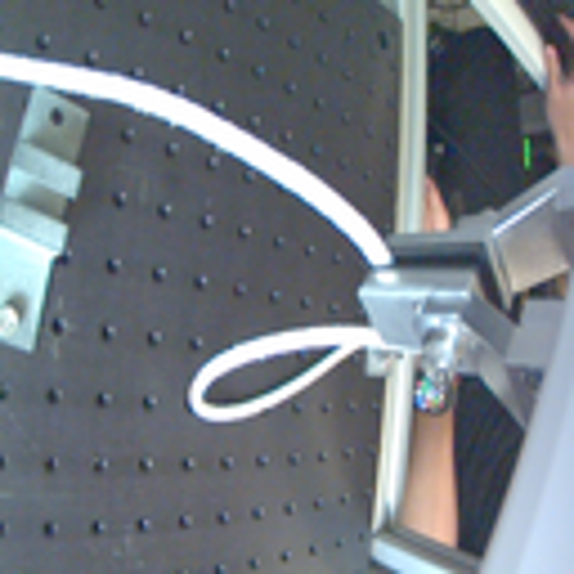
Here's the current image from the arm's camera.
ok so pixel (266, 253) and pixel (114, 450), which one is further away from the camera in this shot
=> Of the two, pixel (266, 253) and pixel (114, 450), the farther is pixel (266, 253).
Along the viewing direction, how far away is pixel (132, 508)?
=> The camera is separated from pixel (132, 508) by 0.228 m.
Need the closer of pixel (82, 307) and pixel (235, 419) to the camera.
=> Of pixel (82, 307) and pixel (235, 419), the shallower in depth is pixel (82, 307).
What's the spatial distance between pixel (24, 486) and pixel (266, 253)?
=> A straight line from pixel (24, 486) to pixel (266, 253) would be 0.167 m long.
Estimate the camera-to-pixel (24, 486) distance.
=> The camera is separated from pixel (24, 486) by 0.194 m.
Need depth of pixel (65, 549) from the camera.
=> The estimated depth of pixel (65, 549) from the camera is 0.205 m.
